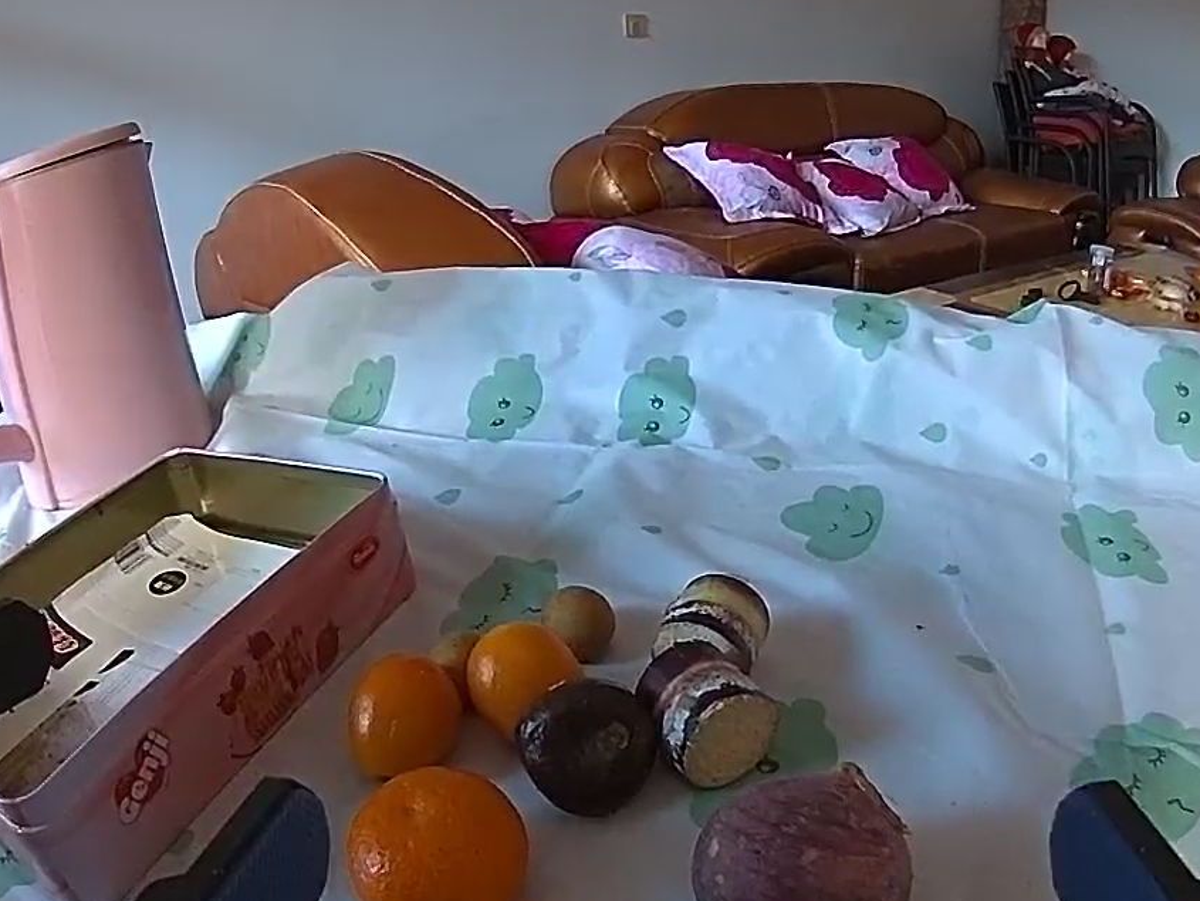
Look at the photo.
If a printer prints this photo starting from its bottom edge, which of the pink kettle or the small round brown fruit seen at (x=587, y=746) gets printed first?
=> the small round brown fruit
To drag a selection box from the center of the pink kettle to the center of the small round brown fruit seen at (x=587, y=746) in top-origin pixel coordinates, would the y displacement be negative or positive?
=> positive
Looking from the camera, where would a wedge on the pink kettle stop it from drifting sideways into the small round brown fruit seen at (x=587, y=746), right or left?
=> right
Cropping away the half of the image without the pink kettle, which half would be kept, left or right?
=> left
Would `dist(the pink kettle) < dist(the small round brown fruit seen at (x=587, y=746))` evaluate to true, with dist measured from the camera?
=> no
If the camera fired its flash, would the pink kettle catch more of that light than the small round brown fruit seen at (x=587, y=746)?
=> no
